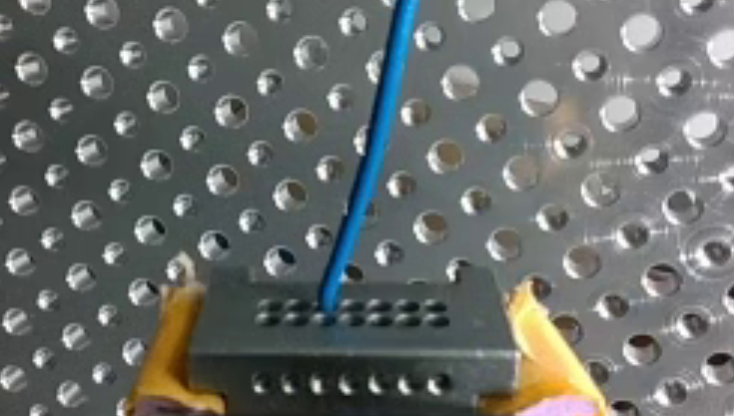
> Compute the norm of the vector from the surface at <426, 169> to the surface at <576, 43>. (Unit: cm) Tell me briefly.
That's roughly 5.0 cm.
> How far away does the surface at <426, 169> sit from the point where this was shot in cm? Tell me briefly.
Looks like 24.0 cm.
> What's the camera's distance to the surface at <606, 258> in cm? Tell me briefly.
Maybe 23.7 cm.
> I'd like to know which is nearer the camera: the surface at <711, 339> or the surface at <498, 345>. Tell me briefly.
The surface at <498, 345> is nearer the lens.
> The surface at <214, 297> is how far from the camera in cm? Tell me briefly.
Close to 12.6 cm.
> I want to know how far the surface at <576, 43> is from the camera. (Unit: cm) Tell me briefly.
About 22.4 cm.
> Work out how far the surface at <420, 216> is from the camera's viewpoint. (Unit: cm) Tell me briefly.
I'd say 24.4 cm.
